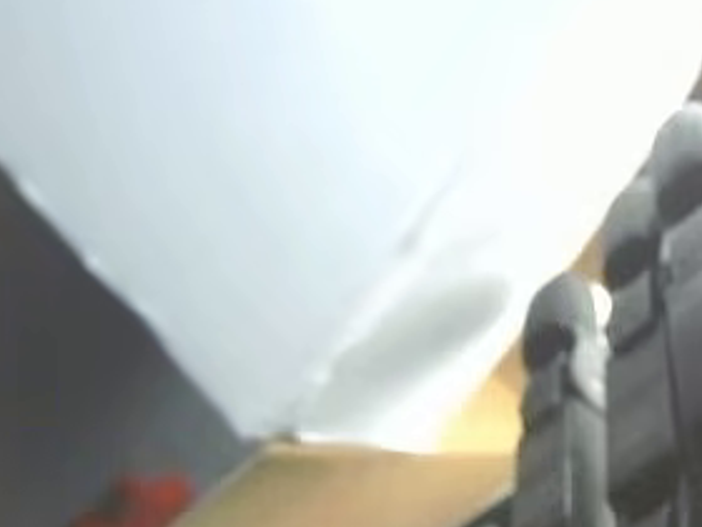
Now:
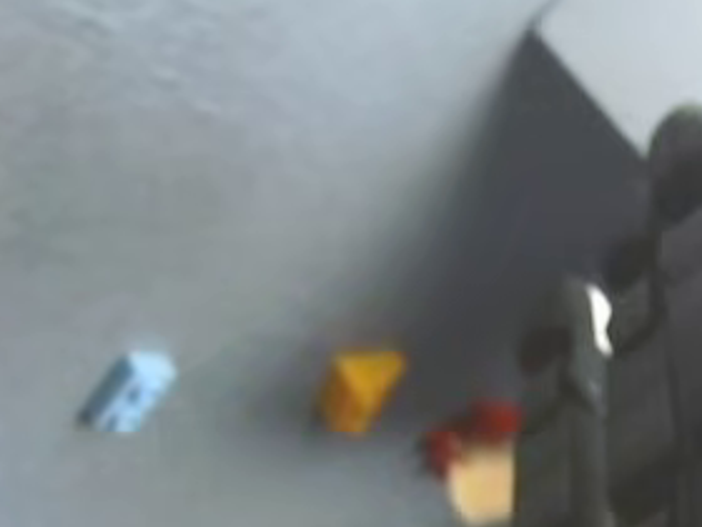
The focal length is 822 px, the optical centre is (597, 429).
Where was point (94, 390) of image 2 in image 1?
out of view
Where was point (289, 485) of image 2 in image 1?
out of view
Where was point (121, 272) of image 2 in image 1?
out of view
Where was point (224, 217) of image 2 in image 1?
out of view
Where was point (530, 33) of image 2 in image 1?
out of view
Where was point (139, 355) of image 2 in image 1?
out of view
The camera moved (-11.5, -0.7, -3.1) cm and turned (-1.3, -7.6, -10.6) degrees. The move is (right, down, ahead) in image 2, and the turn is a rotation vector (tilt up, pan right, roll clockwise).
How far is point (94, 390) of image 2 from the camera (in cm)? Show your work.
Same point in image 1: out of view, so can't triangulate
Depth by eye ≈ 29.5 cm
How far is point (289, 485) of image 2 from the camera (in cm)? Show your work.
Same point in image 1: out of view, so can't triangulate
Depth by eye ≈ 43.0 cm
